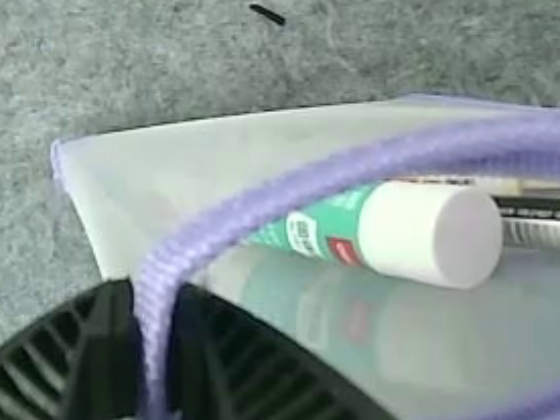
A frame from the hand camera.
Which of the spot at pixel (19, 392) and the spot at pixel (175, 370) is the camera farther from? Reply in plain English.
The spot at pixel (175, 370) is further away.

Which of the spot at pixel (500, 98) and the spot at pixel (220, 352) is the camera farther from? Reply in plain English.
The spot at pixel (500, 98) is further away.

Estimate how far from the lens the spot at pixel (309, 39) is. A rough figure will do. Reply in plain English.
About 31 centimeters from the camera.

